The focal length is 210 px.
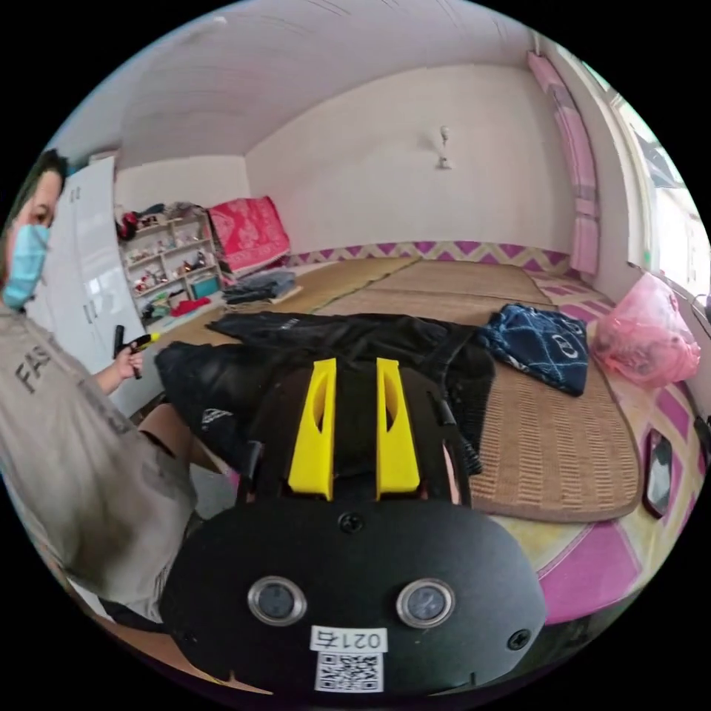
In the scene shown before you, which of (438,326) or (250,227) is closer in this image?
(438,326)

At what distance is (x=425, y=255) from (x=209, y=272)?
10.026 feet

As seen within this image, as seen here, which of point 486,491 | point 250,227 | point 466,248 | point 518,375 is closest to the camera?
point 486,491

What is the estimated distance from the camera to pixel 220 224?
220.3 cm

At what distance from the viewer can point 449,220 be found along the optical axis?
1.740 metres

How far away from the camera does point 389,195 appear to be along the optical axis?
1891 millimetres

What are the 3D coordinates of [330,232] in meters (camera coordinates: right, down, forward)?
(-0.386, -1.777, 2.495)

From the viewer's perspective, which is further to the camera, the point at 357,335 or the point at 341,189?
the point at 341,189

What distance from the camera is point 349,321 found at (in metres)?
0.717

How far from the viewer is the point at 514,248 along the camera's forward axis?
1532 mm

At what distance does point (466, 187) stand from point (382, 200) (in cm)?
93.3

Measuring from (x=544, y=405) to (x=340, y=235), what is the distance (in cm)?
283.7

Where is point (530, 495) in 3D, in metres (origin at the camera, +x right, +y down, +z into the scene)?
(0.235, 0.177, 0.201)

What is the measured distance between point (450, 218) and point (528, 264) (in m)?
0.893

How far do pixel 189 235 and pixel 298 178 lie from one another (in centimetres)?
179.0

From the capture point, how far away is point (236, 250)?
2.437 metres

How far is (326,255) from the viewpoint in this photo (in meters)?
2.717

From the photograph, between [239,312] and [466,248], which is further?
[466,248]

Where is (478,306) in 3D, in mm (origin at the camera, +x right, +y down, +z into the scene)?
(489, -242, 774)

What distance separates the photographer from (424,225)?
1897mm

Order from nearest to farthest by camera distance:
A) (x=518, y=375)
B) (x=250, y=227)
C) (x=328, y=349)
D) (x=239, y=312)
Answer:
(x=518, y=375)
(x=328, y=349)
(x=239, y=312)
(x=250, y=227)

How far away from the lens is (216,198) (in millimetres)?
2330

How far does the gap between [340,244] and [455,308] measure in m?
2.302
